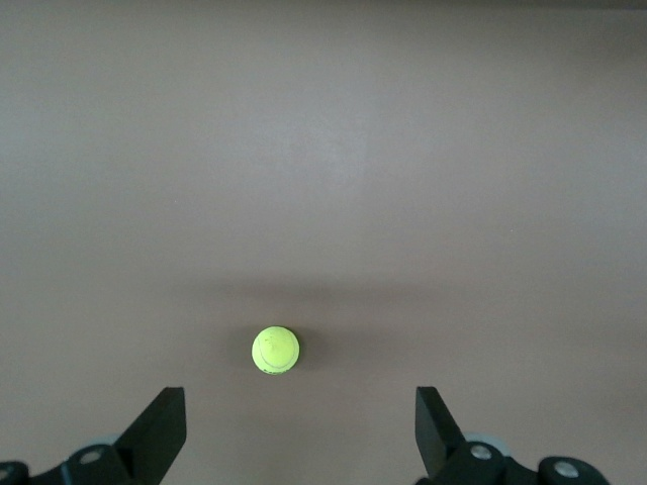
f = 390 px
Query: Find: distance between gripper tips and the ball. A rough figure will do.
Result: 38 centimetres
